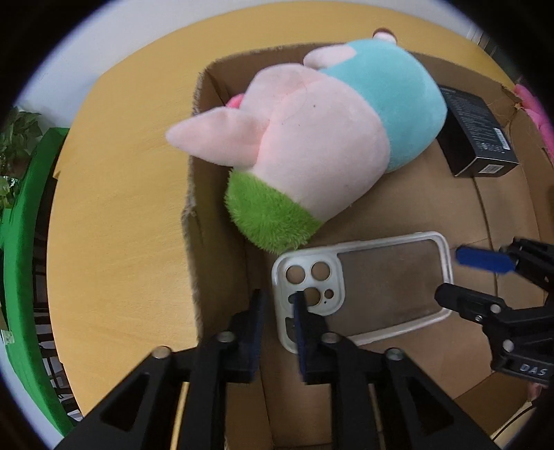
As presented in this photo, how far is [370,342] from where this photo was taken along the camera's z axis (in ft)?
0.46

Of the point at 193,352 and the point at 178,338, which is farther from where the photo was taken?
the point at 178,338

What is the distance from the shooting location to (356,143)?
0.09 m

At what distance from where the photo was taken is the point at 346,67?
0.08m

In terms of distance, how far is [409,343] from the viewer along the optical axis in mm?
136

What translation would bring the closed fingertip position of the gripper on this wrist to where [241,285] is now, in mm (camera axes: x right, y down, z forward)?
(-25, -4, 9)

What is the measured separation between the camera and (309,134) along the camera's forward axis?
8.7cm

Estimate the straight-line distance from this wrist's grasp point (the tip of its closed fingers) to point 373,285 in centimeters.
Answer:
7.4

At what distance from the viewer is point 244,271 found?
0.489 ft

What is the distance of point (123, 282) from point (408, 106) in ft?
0.92

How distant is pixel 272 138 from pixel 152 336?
200mm

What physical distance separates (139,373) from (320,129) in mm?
123

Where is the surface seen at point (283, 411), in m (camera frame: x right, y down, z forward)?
(0.004, 0.145, 0.137)

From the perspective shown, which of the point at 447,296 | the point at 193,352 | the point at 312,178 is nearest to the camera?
the point at 193,352

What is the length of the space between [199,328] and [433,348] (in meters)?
0.19

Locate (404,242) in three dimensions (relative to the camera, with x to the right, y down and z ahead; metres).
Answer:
(0.100, 0.003, 0.149)

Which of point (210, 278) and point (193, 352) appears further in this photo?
point (210, 278)

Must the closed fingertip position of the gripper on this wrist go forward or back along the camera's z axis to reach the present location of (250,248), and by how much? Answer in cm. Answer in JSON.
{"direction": "forward", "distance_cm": 3.1}

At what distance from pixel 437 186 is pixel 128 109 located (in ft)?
1.44

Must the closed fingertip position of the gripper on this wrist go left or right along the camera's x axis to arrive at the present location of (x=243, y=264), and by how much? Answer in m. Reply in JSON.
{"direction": "left", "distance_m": 0.025}

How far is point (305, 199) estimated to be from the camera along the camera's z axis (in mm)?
99

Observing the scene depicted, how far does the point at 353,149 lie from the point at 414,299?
129 millimetres

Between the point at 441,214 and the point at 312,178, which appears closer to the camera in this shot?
the point at 312,178

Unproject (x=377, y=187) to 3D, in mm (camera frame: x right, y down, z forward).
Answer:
(83, -44, 162)

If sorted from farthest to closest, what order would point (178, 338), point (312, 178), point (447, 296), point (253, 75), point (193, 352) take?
point (178, 338) > point (253, 75) > point (447, 296) > point (312, 178) > point (193, 352)

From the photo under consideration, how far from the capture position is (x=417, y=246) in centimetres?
14.8

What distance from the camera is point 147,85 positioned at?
0.25m
